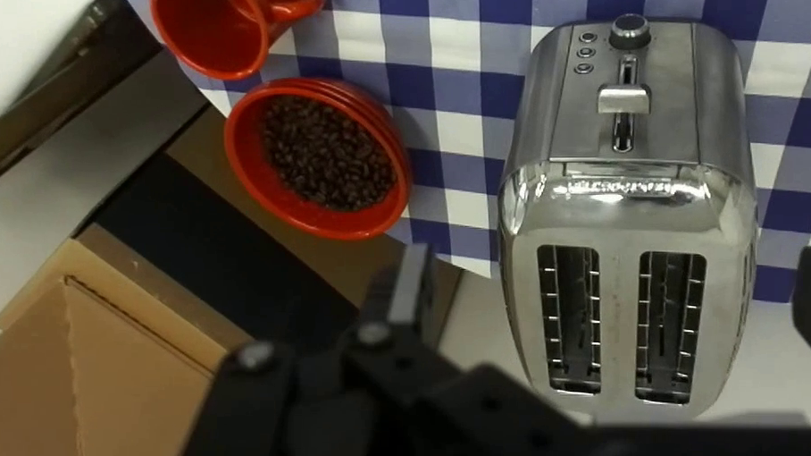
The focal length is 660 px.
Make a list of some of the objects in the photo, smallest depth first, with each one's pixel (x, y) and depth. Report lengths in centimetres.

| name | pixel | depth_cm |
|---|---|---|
| silver toaster | [627, 216] | 35.6 |
| red bowl | [244, 150] | 57.3 |
| coffee bean | [319, 153] | 58.0 |

